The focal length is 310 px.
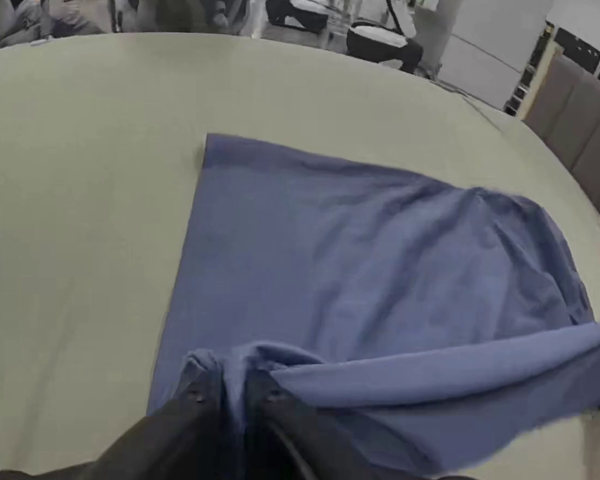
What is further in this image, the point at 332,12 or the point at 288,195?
the point at 332,12

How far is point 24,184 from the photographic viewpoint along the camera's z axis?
9.76 inches

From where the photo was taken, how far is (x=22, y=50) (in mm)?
520

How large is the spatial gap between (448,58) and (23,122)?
3.402 m

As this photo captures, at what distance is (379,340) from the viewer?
0.246 m

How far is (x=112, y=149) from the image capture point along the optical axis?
1.045ft

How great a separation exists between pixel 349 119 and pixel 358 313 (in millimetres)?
373

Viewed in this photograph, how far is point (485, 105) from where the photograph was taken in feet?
3.187

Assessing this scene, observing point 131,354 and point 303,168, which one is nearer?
point 131,354

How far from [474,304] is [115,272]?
0.352 m

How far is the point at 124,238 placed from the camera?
245 mm

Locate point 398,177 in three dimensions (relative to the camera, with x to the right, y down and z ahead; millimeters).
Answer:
(131, -81, 397)

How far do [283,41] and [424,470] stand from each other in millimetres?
3164

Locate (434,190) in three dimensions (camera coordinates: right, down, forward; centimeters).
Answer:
(19.0, -6.7, 41.2)

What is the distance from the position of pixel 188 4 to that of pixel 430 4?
121.47 inches

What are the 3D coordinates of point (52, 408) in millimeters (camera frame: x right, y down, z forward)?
(-160, 117, 141)

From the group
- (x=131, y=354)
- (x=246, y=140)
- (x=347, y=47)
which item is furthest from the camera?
(x=347, y=47)

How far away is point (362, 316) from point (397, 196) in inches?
6.93

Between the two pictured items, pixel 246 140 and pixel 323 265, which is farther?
pixel 246 140

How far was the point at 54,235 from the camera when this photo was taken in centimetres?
22.4

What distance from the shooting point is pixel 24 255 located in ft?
0.658

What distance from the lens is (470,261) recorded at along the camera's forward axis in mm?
344

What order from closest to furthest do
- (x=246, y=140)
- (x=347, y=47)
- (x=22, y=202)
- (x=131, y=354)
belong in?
(x=131, y=354) < (x=22, y=202) < (x=246, y=140) < (x=347, y=47)
